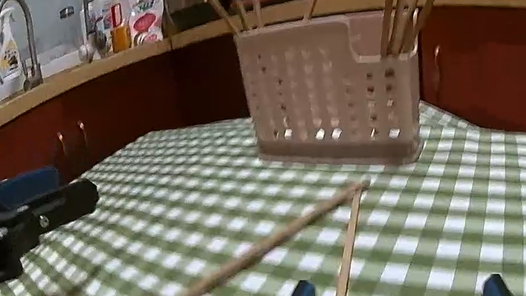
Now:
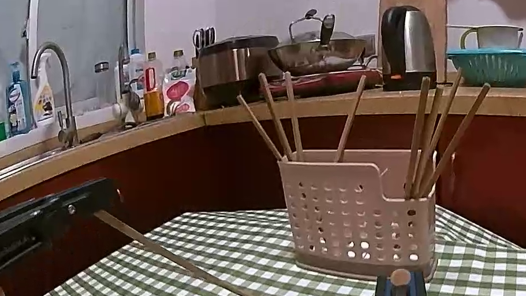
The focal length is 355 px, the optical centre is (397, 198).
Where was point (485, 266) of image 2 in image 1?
[480, 148]
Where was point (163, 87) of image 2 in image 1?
[130, 21]
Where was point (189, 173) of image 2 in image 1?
[156, 101]
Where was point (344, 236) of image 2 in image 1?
[310, 112]
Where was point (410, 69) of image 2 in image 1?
out of view
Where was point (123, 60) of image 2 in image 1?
[88, 1]
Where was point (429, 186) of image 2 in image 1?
[410, 46]
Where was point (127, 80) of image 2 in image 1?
[93, 20]
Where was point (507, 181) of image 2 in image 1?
[497, 78]
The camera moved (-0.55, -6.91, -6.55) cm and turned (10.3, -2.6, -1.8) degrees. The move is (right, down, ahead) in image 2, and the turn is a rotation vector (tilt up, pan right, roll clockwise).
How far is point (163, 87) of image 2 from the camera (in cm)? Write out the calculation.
Same point in image 1: (130, 21)
Lens distortion: too large to triangulate
Estimated depth: about 108.3 cm
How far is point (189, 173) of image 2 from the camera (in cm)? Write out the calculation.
Same point in image 1: (156, 101)
Lens distortion: too large to triangulate
Estimated depth: about 92.7 cm
